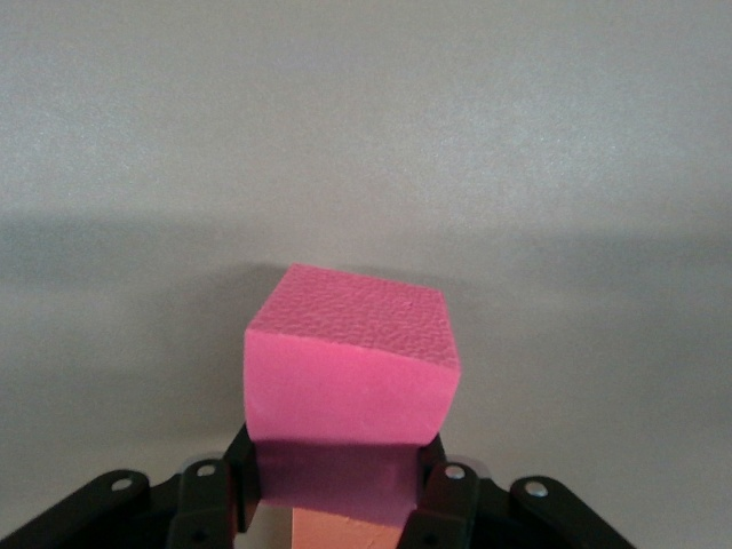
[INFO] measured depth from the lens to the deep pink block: 12.3 cm
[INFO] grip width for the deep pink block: 6.0 cm
